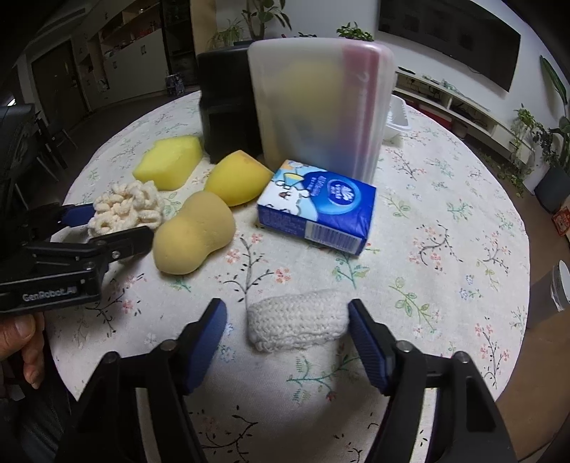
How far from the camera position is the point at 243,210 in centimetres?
16.5

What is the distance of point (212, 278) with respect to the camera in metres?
0.133

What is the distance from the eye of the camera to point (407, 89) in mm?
1285

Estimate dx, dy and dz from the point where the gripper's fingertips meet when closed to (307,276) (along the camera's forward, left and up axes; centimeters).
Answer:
(0.5, -1.2, 1.9)

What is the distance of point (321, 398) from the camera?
94 millimetres

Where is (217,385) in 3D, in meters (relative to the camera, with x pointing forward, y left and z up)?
(0.096, 0.036, -0.074)

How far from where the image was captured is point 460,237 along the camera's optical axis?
0.498ft

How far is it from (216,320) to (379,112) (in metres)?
0.159

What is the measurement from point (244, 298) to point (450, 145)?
383 millimetres

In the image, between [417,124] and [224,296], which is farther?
[417,124]

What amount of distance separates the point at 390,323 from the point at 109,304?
0.192 meters

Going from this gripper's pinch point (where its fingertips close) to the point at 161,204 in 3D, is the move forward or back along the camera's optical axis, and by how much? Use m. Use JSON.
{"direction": "forward", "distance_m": 0.021}

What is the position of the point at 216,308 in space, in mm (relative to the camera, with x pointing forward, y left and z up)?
(99, 33, -30)

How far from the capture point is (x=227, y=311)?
118mm

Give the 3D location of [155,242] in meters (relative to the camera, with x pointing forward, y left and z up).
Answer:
(0.115, 0.079, 0.003)

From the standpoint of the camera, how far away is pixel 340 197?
13.5 centimetres

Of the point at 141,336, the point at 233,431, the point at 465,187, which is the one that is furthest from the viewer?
the point at 465,187

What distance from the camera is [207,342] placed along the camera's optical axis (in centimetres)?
8.2

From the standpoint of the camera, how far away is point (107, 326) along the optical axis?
10.7cm

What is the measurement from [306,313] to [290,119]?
0.417ft

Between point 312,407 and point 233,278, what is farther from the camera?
point 233,278

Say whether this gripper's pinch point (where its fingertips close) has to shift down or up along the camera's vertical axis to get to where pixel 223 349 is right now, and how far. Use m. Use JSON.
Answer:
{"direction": "down", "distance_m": 0.020}

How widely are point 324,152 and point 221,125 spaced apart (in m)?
0.101

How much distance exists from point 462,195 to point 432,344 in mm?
182

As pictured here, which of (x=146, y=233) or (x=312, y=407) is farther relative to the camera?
(x=146, y=233)

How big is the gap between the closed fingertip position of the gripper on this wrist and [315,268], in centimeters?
3.0

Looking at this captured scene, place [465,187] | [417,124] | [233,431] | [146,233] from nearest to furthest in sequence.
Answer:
[233,431] < [146,233] < [465,187] < [417,124]
